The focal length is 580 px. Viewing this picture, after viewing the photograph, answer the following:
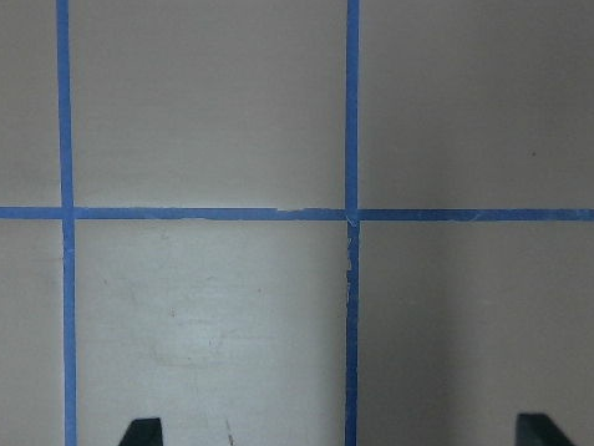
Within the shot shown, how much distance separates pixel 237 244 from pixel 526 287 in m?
0.246

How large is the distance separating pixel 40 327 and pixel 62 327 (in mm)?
19

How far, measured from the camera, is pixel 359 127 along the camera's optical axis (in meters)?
0.478

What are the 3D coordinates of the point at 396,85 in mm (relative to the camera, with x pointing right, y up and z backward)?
(82, 114, -475)

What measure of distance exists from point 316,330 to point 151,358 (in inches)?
5.67

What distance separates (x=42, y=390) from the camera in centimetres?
49.8

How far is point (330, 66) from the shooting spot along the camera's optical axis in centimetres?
47.5

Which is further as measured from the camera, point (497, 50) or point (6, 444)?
point (6, 444)

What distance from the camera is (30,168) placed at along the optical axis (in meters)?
0.484

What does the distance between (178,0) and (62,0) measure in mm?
96

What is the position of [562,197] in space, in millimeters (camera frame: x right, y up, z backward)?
(220, 21, -480)

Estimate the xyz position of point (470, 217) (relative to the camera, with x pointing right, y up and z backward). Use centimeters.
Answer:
(14.5, 0.5, -48.3)

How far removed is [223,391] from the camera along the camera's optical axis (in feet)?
1.628

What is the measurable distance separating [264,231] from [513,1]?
0.911ft

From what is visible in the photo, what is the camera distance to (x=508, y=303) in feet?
1.599

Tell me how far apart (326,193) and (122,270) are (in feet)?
0.608

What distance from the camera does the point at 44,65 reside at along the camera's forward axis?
0.478m

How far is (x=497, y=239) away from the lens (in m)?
0.484

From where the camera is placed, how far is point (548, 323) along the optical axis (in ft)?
1.601
